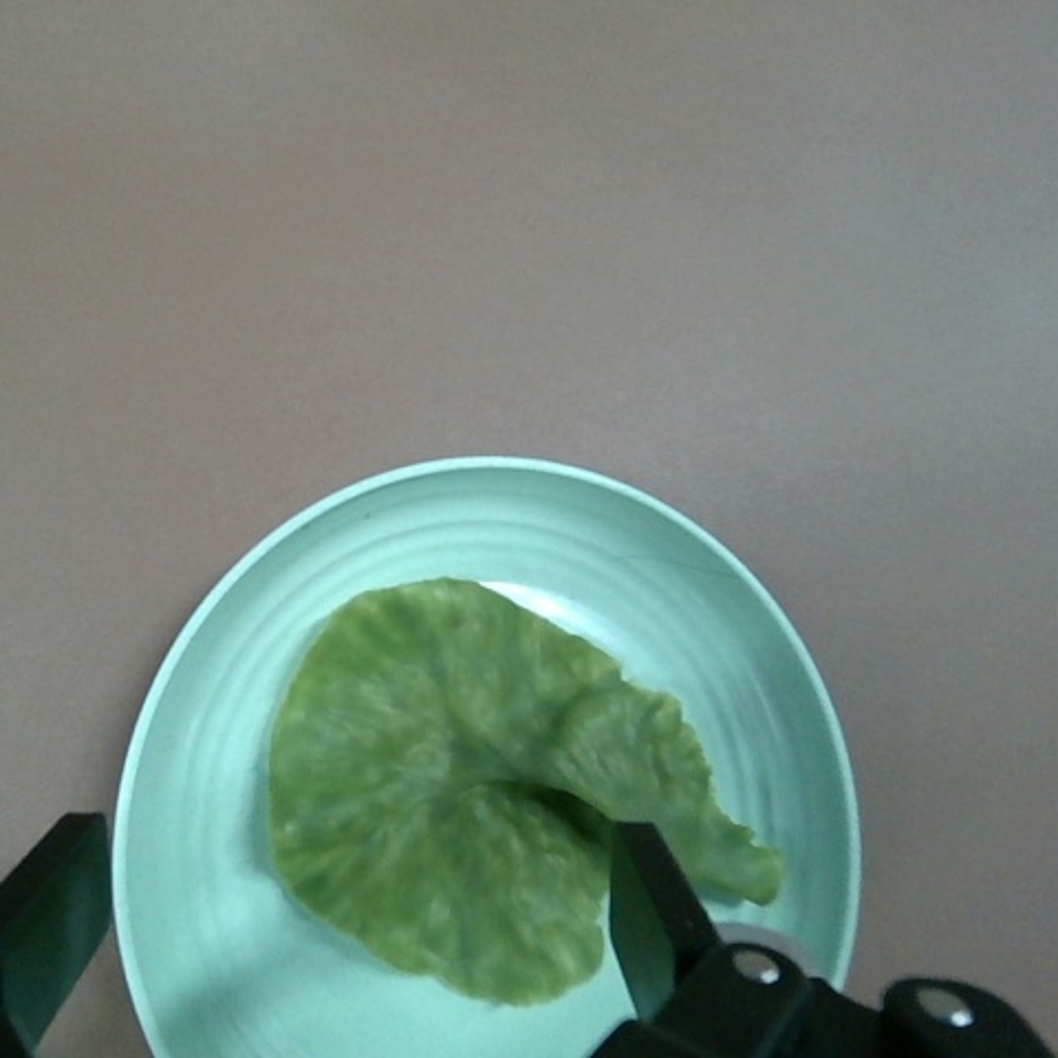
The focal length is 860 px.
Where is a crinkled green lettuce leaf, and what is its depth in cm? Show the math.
Location: (459, 743)
Opposite edges: (413, 970), (613, 661)
Size in the image = √((613 − 413)² + (970 − 661)²) = 368 px
Actual size ≈ 9.8 cm
Depth = focal length × actual size / size in the image = 860 × 9.8 / 368 = 22.9 cm
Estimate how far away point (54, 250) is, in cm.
25.0
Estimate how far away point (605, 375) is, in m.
0.278
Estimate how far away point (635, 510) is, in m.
0.243
